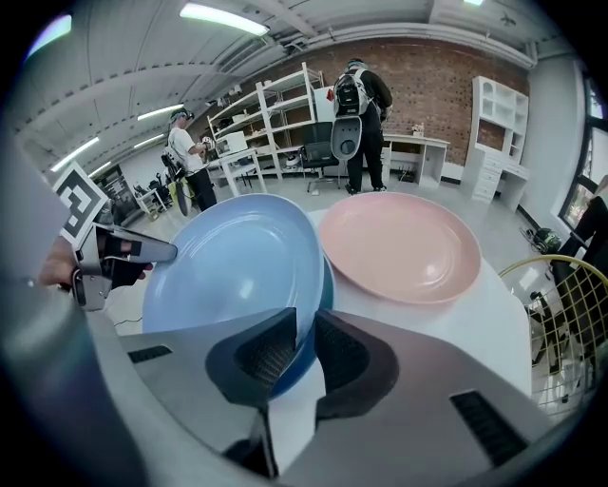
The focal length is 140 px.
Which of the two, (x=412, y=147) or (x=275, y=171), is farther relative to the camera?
(x=275, y=171)

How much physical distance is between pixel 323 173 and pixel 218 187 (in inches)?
114.72

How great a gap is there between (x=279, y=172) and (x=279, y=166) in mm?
122

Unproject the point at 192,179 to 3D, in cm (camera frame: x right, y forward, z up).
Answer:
(-130.4, 133.7, 68.1)

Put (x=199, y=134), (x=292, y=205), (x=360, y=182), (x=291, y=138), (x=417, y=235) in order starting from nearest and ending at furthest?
(x=292, y=205) → (x=417, y=235) → (x=360, y=182) → (x=291, y=138) → (x=199, y=134)

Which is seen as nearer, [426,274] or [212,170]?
[426,274]

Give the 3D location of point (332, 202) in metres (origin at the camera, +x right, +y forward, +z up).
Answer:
(0.323, 1.745, 0.453)

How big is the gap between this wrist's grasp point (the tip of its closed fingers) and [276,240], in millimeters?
75

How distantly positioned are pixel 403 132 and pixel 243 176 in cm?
343.6

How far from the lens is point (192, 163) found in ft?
4.122

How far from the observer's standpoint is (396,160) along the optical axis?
6.872 ft

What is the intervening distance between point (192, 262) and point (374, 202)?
0.330m

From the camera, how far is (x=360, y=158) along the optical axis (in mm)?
1544

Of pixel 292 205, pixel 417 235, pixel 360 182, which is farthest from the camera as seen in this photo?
pixel 360 182

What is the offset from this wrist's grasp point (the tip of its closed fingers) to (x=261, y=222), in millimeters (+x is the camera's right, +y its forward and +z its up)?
(-45, 60, 73)

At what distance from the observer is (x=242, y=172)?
1.682 meters

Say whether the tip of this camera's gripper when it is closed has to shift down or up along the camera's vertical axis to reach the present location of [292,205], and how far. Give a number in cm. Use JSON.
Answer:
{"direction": "up", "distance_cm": 8.7}

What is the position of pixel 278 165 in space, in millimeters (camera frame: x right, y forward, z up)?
(-569, 2812, 1522)

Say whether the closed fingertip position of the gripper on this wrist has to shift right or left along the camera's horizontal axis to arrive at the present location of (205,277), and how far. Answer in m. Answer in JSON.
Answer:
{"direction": "left", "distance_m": 0.116}

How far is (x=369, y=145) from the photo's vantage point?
1.361 metres

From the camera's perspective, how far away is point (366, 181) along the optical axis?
2.111 m

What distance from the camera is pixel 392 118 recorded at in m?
1.787

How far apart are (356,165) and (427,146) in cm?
144.5

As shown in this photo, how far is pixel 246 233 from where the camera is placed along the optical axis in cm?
16.8

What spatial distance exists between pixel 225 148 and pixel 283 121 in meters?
1.748

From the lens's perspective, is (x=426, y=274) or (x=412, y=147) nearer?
(x=426, y=274)

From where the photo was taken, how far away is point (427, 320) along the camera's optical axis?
10.8 centimetres
